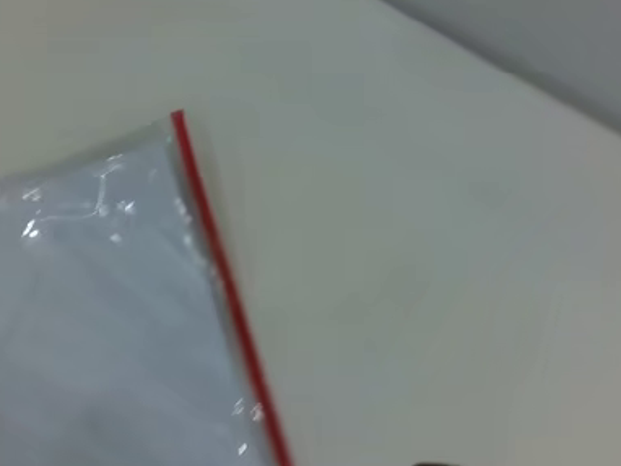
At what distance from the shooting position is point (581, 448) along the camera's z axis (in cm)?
67.7

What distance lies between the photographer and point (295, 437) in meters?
0.667

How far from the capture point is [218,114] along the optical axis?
0.767 metres

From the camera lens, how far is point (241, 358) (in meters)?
0.688

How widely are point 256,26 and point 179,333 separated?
0.874 ft

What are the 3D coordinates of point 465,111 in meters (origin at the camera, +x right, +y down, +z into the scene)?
(0.120, -0.095, 0.783)

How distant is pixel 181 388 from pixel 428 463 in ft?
0.572

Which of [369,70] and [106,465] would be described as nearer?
[106,465]

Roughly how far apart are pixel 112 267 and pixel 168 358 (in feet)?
0.265

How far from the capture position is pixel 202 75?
781 mm

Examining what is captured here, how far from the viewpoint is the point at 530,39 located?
74.0 cm

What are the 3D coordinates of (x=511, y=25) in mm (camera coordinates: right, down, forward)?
(145, -151, 739)

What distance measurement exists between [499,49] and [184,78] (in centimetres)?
24.3

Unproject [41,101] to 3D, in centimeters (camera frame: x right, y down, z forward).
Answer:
(-20.9, -10.3, 76.3)

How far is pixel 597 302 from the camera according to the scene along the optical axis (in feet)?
2.370

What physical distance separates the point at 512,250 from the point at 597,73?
14.0 cm

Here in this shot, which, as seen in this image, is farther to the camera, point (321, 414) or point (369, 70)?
point (369, 70)

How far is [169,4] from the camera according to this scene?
31.75 inches

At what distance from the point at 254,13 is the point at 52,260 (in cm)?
26.2

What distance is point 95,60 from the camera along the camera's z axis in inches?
30.73
